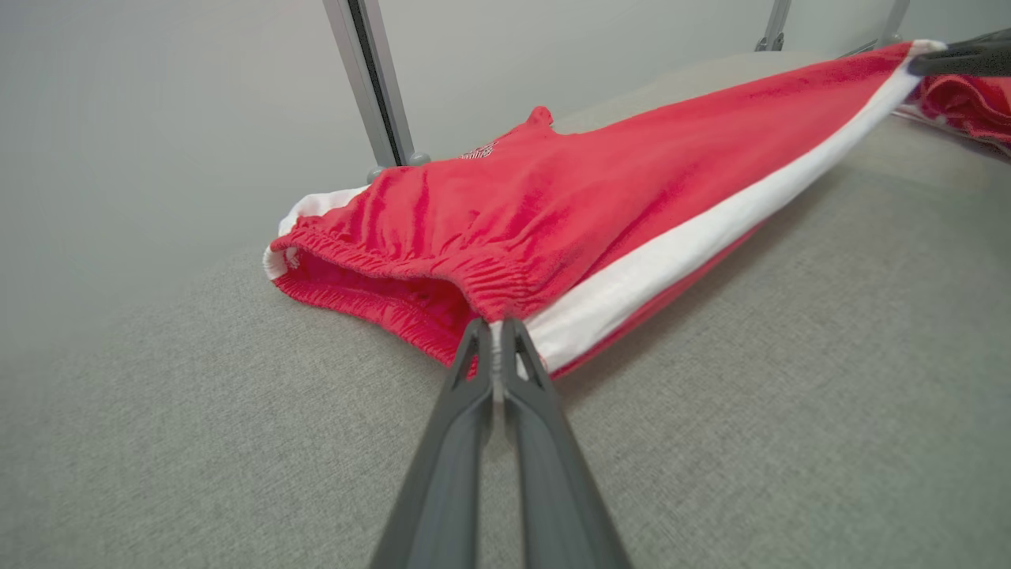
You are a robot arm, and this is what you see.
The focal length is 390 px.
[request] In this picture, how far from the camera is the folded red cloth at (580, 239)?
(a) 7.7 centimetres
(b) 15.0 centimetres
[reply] b
